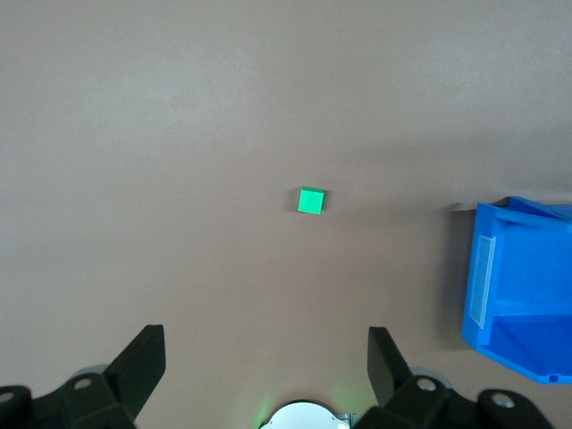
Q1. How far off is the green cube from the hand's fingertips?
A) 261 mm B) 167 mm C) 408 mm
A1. C

